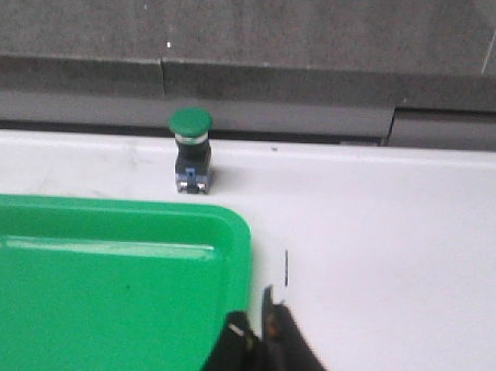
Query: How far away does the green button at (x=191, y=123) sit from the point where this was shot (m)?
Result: 0.461 metres, roughly.
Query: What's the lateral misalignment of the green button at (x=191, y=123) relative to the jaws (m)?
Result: Around 0.056 metres to the left.
